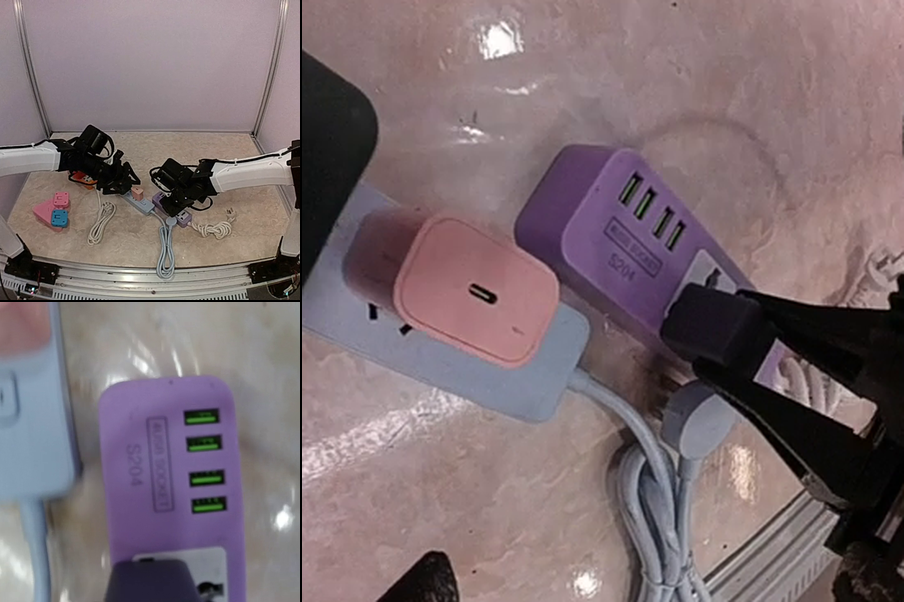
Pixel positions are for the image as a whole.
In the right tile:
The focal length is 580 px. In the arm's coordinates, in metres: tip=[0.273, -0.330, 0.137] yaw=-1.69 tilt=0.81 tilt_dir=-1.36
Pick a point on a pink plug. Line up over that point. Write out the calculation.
Pink plug: pixel (453, 289)
Spot straight below the gripper: (379, 389)
Offset right in the image: about 0.000 m
Offset up in the image: about 0.045 m
Image right, in the arm's axes = (cos(yaw), sin(yaw)) = (cos(-1.69), sin(-1.69)) = (-0.119, -0.993)
Image up, in the arm's axes = (-sin(yaw), cos(yaw)) = (0.993, -0.119)
Move = offset right * image right + offset up * image up = 0.000 * (-0.119, -0.993) + 0.045 * (0.993, -0.119) = (0.045, -0.005) m
Target = tip + move = (0.273, -0.330) + (0.045, -0.005) = (0.318, -0.335) m
Distance to move = sqrt(0.045^2 + (-0.005)^2) = 0.045 m
Lined up to begin with (within 0.02 m)? 0.045 >= 0.02, so no
